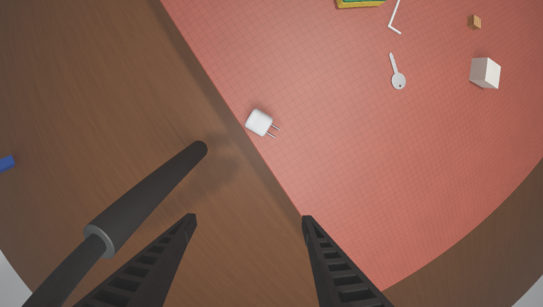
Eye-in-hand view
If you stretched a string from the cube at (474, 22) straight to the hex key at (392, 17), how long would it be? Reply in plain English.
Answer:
roughly 0.172m
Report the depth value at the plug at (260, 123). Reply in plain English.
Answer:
Close to 0.311m.
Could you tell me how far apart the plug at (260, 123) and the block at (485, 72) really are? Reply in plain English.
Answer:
The distance is about 0.384m.
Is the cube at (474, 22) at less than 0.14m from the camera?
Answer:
Nope.
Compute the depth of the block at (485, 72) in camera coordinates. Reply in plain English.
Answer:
The camera is 0.266m from the block at (485, 72).
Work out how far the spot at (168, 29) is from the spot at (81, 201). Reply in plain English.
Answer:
Estimated: 1.280m.
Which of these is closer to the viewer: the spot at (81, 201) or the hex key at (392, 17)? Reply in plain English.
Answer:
The hex key at (392, 17) is in front.
